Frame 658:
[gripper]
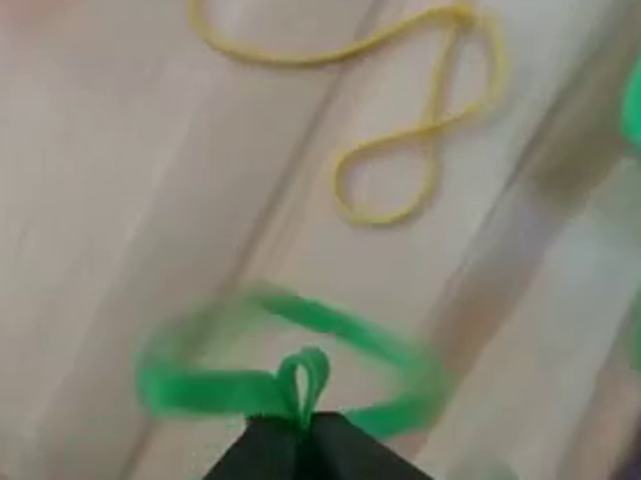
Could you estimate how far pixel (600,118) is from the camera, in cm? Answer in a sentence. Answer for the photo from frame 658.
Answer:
Pixel (600,118) lies at roughly 21.3 cm from the camera.
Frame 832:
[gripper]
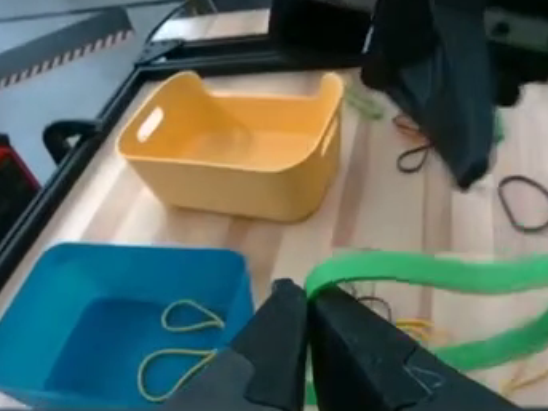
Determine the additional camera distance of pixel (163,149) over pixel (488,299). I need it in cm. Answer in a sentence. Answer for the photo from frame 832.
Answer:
The depth of pixel (163,149) exceeds that of pixel (488,299) by 17.3 cm.
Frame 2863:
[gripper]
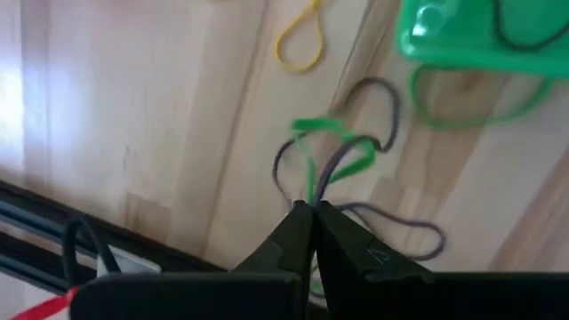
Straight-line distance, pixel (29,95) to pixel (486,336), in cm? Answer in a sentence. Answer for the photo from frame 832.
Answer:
As the crow flies, pixel (29,95) to pixel (486,336) is 282.4 cm.
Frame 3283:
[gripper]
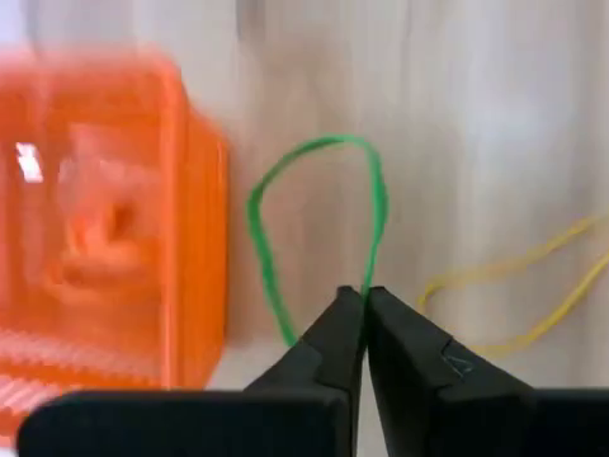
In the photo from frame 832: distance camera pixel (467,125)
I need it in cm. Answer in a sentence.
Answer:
The camera is separated from pixel (467,125) by 13.9 cm.
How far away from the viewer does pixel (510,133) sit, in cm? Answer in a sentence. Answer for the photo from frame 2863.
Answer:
From the look of it, pixel (510,133) is 16.1 cm from the camera.
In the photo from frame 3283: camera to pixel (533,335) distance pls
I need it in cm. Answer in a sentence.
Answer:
The camera is separated from pixel (533,335) by 13.7 cm.
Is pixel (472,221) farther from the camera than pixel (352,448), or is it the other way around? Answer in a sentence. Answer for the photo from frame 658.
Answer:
Of pixel (472,221) and pixel (352,448), the one sitting further away is pixel (472,221).
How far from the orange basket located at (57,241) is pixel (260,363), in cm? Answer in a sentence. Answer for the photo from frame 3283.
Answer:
Measured point to point, pixel (260,363) and the orange basket located at (57,241) are 10.0 cm apart.
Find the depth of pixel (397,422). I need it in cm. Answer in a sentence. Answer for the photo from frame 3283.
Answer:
Measured from the camera, pixel (397,422) is 7.4 cm away.
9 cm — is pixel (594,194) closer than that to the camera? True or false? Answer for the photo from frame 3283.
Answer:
False
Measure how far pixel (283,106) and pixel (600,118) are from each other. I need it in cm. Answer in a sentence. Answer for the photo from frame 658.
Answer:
The distance of pixel (283,106) from pixel (600,118) is about 8.6 cm.
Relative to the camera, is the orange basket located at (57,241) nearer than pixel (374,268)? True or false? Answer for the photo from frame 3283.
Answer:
False
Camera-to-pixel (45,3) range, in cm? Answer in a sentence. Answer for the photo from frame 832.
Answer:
The z-distance from the camera to pixel (45,3) is 363.7 cm.
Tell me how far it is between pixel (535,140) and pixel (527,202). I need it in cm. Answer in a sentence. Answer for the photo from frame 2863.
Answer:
Pixel (535,140) and pixel (527,202) are 3.8 cm apart.
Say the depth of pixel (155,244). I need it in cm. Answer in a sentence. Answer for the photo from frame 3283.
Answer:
Relative to the camera, pixel (155,244) sits at a depth of 16.4 cm.
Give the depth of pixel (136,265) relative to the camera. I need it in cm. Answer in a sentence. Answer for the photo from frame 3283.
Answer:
Along the camera's viewing axis, pixel (136,265) is 16.5 cm out.
